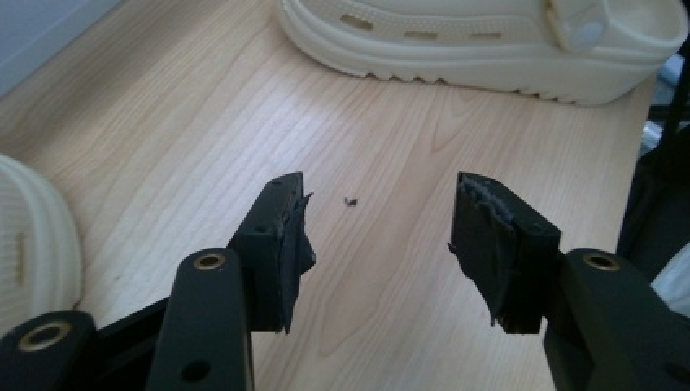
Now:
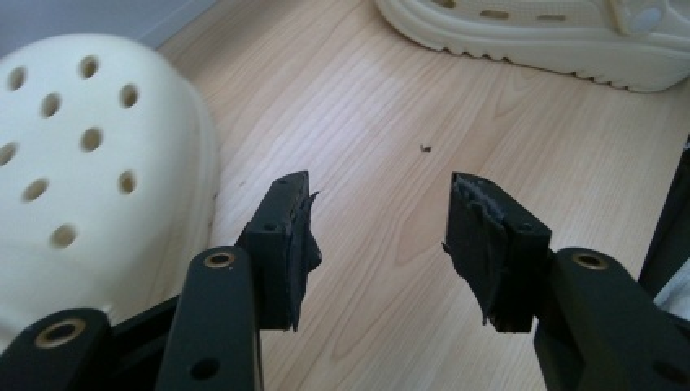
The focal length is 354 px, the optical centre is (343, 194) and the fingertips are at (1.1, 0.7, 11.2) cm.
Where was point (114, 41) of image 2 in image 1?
out of view
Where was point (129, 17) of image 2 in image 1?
out of view
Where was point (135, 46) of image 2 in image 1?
out of view
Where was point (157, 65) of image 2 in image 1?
out of view
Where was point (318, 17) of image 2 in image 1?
[214, 46]
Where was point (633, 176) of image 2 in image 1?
[586, 204]
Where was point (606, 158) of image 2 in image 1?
[556, 188]
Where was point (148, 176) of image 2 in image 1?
out of view
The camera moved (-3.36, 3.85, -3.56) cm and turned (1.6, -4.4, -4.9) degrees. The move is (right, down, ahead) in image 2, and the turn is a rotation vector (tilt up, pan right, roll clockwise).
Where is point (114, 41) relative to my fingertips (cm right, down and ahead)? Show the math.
Match in image 1: out of view, so can't triangulate
Depth by eye ≈ 14.1 cm
Right of the camera = (x - centre x) · depth / focal length = (114 - 343) · 14.1 / 354 = -9.1 cm
Down from the camera = (y - centre y) · depth / focal length = (41 - 194) · 14.1 / 354 = -6.1 cm
From the fingertips = (right, down, depth) - fingertips = (-9.1, -6.1, 14.1) - (1.1, 0.7, 11.2) = (-10.2, -6.8, 2.9) cm
If I closed now, would that point be between the fingertips? no
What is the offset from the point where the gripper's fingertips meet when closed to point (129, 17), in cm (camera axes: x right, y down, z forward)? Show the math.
Match in image 1: out of view, so can't triangulate
Depth by eye ≈ 20.9 cm
Right of the camera ≈ -12.8 cm
Down from the camera ≈ -10.6 cm
From the fingertips = (right, down, depth) - fingertips = (-12.8, -10.6, 20.9) - (1.1, 0.7, 11.2) = (-13.9, -11.3, 9.7) cm
If I closed now, would that point be between the fingertips? no
